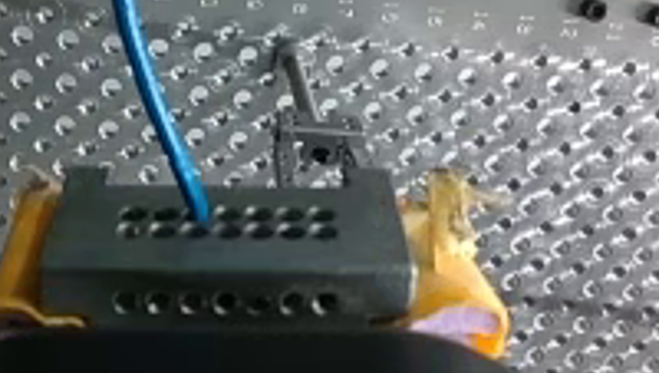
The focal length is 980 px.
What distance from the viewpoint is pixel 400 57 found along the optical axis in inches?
17.38

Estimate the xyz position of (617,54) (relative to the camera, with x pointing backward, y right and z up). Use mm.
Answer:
(-453, 127, 59)

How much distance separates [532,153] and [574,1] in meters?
0.071

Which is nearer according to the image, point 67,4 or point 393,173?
point 67,4

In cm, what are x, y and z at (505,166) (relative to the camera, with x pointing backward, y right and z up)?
(-46.9, 8.1, 0.9)

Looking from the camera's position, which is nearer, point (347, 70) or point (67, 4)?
point (67, 4)

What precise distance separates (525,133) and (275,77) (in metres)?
0.119

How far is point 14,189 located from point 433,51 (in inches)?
7.89

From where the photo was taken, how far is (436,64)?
0.445m

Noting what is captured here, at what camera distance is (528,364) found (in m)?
0.514

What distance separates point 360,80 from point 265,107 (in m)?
0.044

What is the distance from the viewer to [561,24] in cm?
44.5

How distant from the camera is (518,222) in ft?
1.579

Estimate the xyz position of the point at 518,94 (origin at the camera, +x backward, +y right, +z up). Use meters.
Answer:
(-0.455, 0.085, 0.042)

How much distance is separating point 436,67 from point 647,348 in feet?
0.615

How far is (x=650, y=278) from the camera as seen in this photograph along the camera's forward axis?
502 millimetres

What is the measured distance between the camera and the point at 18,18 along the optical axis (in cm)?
41.3

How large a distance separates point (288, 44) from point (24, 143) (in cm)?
12.8

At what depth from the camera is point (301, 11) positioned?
428 mm

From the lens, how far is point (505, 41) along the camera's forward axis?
445 mm
